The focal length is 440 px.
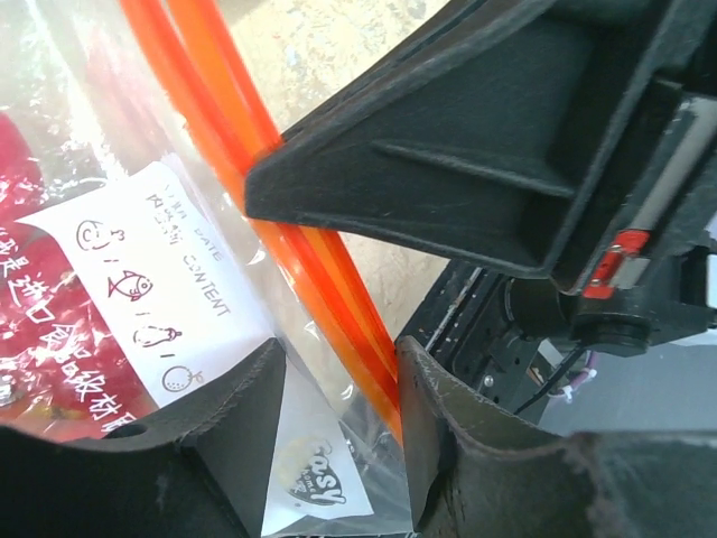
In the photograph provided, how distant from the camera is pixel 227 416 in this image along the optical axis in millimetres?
83

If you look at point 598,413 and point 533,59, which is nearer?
point 533,59

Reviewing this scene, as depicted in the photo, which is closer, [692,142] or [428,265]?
[692,142]

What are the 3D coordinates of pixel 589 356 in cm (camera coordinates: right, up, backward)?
(21.9, -8.2, -42.0)

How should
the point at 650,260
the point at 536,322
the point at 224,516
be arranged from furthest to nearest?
the point at 536,322 > the point at 650,260 > the point at 224,516

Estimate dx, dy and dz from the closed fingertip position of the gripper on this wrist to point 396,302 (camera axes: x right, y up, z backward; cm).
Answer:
(3.3, 0.2, -19.7)

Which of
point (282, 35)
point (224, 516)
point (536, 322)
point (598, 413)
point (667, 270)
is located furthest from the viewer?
point (598, 413)

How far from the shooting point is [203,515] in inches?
2.77

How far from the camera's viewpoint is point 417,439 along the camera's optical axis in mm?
100

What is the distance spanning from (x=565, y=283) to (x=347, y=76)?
29.8cm

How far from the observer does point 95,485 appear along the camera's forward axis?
0.046 meters

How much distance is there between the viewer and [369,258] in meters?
0.338

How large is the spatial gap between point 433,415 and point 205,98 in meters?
0.088

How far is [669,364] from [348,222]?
53.2 centimetres

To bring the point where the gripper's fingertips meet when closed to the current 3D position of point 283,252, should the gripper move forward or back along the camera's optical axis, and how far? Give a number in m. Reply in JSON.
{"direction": "back", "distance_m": 0.027}

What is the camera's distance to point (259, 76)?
31.5cm

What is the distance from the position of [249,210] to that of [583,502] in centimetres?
9.6

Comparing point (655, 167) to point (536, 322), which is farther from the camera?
point (536, 322)

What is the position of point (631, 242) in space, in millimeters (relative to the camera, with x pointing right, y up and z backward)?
(62, 7, -100)

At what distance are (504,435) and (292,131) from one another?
8.9 cm

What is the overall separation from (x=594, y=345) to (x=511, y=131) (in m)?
0.235

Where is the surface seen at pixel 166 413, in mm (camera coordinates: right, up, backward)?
(-38, -27, -84)

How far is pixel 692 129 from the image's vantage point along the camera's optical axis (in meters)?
0.085

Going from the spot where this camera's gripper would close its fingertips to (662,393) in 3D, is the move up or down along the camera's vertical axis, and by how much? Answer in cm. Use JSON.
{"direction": "down", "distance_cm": 11.0}

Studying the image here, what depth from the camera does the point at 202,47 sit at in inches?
3.93

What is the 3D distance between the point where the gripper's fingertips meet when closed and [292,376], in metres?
0.021

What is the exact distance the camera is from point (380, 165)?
106 mm
